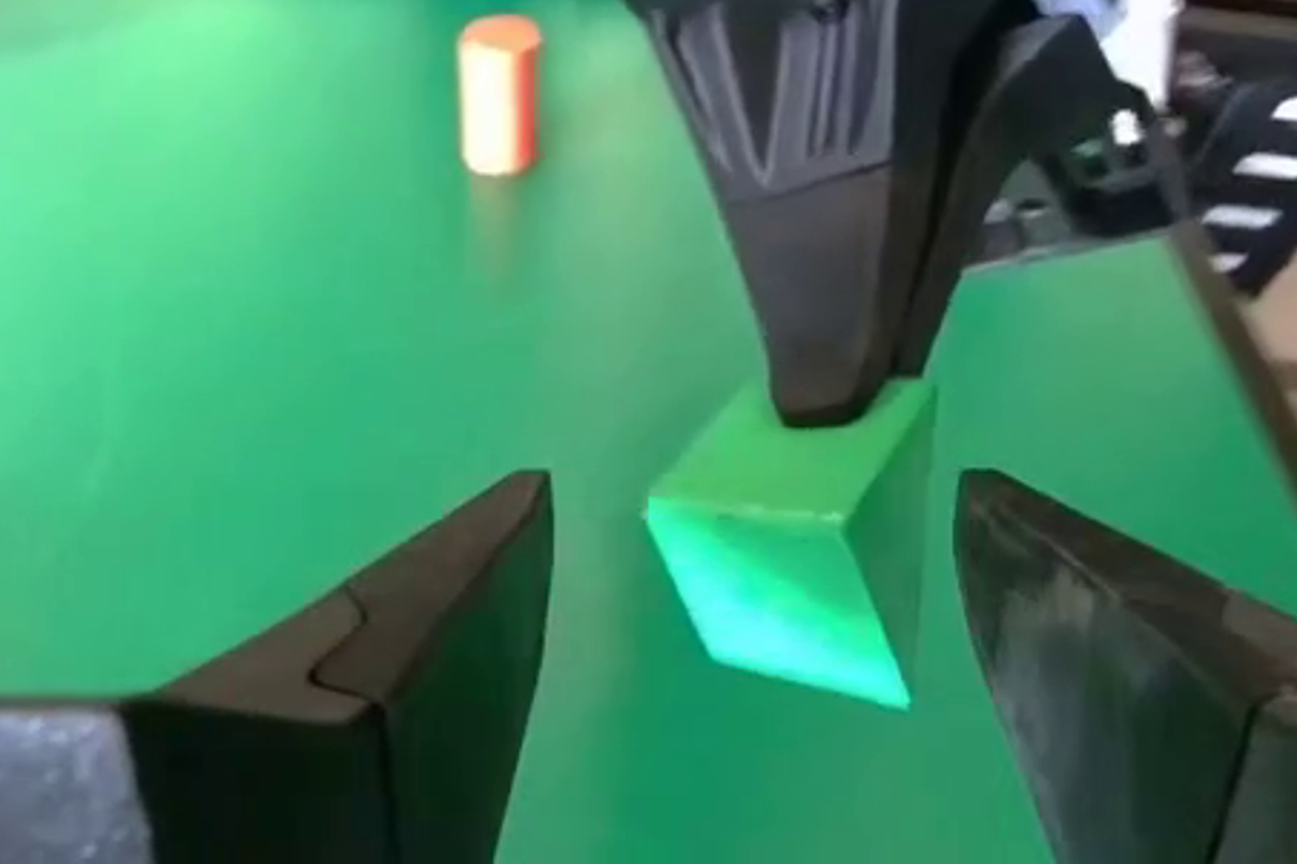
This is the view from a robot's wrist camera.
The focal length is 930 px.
Does the orange cylinder at pixel 503,96 fit in 50 mm of space side to side? Answer in JSON.
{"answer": true}
Guess the length of the orange cylinder at pixel 503,96. Measure in millimetres. Answer in JSON.
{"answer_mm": 67}
Find the depth of the orange cylinder at pixel 503,96. Measure in millimetres. Answer in JSON.
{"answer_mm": 384}
